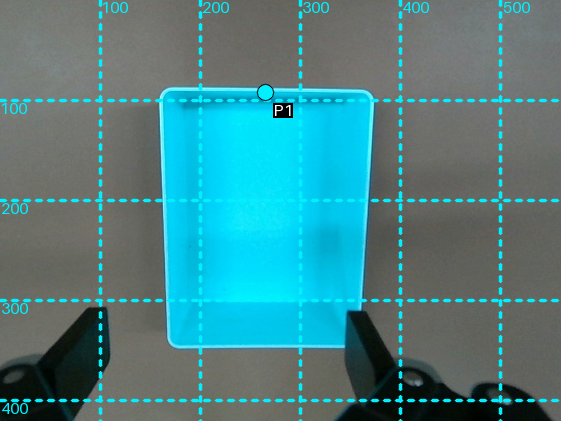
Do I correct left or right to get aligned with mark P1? right
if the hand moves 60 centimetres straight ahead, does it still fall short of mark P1 no
